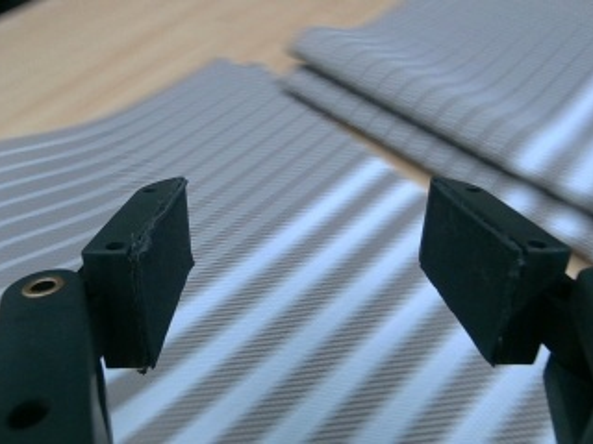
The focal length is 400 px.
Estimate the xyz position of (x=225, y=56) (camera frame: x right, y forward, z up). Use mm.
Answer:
(-55, 306, 128)

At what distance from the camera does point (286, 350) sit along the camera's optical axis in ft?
0.568

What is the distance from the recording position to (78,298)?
0.068 metres

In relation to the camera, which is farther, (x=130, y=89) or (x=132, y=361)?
(x=130, y=89)

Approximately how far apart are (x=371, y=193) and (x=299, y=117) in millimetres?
76

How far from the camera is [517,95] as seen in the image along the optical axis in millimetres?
260

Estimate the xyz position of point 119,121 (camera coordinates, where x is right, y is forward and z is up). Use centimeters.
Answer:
(-12.0, 26.7, 6.9)

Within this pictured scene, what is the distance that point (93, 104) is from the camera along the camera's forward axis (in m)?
0.279

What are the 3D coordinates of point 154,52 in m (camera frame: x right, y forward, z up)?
(-0.113, 0.314, 0.135)

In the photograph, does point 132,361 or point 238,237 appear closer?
point 132,361

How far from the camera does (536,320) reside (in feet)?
0.262

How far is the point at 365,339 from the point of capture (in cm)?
17.5

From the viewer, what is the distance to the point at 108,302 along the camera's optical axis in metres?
0.076

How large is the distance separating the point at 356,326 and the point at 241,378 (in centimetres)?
5.4

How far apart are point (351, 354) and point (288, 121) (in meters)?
0.152

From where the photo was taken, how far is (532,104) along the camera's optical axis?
0.254 metres

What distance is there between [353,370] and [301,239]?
69 mm

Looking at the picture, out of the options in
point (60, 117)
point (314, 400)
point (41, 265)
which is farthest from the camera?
point (60, 117)

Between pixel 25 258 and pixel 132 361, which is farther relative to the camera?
pixel 25 258

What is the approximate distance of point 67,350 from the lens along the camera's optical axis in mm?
57

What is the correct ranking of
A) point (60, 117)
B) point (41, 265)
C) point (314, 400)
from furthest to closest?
point (60, 117) > point (41, 265) > point (314, 400)

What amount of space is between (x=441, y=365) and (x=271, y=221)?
105 millimetres

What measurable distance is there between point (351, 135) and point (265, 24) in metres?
0.151
